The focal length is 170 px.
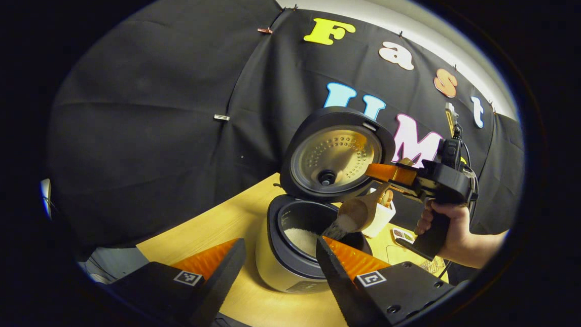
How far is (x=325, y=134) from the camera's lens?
0.958 feet

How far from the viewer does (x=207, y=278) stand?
6.3cm

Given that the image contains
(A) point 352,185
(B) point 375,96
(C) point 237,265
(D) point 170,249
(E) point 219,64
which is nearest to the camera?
(C) point 237,265

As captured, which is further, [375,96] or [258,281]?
[375,96]

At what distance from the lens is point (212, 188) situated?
3.065 ft

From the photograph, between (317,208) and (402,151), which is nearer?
(317,208)

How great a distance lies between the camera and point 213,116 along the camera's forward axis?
0.766 meters

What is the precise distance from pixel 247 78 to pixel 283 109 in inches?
12.76

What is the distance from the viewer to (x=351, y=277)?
0.068 metres

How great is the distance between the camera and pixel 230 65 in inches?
26.93

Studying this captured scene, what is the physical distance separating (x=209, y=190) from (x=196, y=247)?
71.2 centimetres

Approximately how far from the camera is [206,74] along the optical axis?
0.578 m

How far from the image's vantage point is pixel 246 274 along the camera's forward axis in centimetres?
26.2

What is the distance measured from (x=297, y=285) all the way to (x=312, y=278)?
46mm

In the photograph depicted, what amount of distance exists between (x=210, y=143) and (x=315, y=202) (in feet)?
2.338

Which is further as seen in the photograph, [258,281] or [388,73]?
[388,73]

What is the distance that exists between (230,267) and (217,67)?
2.888ft

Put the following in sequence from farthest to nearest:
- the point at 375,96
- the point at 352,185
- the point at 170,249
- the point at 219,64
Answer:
the point at 375,96
the point at 219,64
the point at 352,185
the point at 170,249

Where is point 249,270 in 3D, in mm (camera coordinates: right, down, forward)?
(-87, 269, 277)

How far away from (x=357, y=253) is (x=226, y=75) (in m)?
0.946

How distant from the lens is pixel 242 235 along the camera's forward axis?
1.250 feet

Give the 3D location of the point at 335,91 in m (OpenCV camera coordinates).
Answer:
(0.248, -0.438, 0.768)

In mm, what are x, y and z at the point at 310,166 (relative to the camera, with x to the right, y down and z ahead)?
(43, 7, 353)
